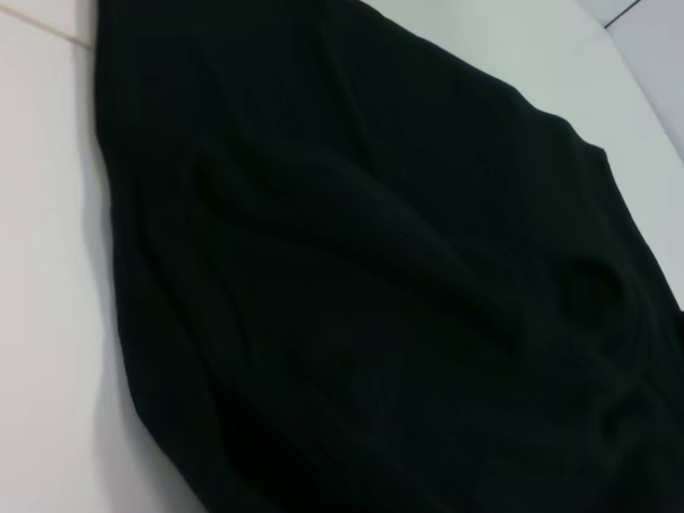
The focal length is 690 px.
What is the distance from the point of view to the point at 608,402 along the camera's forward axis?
0.398 m

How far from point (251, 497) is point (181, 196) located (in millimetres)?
111

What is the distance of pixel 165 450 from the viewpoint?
0.201 meters

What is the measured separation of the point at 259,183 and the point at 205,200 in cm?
2.8

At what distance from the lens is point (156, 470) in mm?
199

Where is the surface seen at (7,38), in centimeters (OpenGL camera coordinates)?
(-12.0, 7.8, -24.8)

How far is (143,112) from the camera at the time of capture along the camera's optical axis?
269mm

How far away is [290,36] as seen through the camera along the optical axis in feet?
1.261

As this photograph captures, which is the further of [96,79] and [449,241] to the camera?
[449,241]

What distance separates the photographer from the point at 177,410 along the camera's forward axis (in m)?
0.208

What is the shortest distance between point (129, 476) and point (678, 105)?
98.1 cm

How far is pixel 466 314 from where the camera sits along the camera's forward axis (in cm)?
34.1

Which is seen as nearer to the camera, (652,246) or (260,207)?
(260,207)

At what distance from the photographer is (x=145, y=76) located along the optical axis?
11.10 inches

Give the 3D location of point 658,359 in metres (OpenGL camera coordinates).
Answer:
(0.224, -0.073, -0.494)

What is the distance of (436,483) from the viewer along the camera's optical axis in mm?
268

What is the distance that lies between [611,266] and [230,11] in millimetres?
313

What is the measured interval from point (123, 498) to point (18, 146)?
11.9 centimetres

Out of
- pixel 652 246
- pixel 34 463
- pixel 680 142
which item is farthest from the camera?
pixel 680 142

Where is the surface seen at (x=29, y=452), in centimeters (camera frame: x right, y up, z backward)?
(-8.1, -5.1, -17.8)

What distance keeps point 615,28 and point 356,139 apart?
85.1 cm

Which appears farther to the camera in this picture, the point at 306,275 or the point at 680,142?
the point at 680,142

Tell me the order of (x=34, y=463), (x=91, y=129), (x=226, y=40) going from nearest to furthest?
(x=34, y=463)
(x=91, y=129)
(x=226, y=40)
